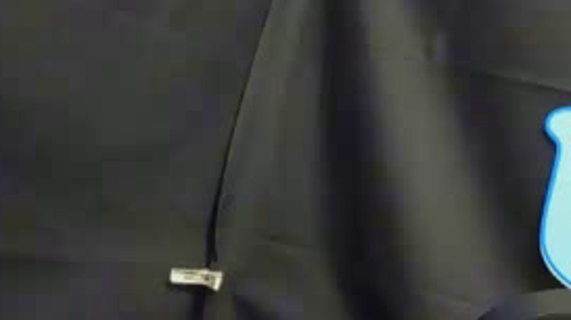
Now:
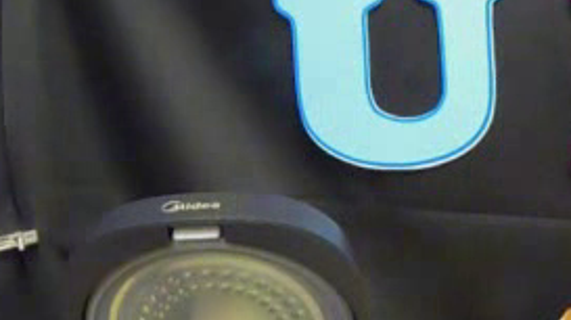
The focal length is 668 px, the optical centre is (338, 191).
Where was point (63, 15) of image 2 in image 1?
[320, 70]
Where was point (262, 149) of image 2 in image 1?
[491, 257]
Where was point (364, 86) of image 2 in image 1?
out of view
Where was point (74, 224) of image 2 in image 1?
[262, 276]
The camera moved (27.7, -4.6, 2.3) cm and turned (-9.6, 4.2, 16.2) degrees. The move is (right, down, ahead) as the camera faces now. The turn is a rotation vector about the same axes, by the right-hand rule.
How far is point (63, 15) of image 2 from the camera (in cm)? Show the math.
In image 1: (320, 70)
Lens distortion: too large to triangulate
Depth by eye ≈ 106.5 cm
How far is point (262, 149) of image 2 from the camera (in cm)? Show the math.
In image 1: (491, 257)
Lens distortion: too large to triangulate
Depth by eye ≈ 100.9 cm
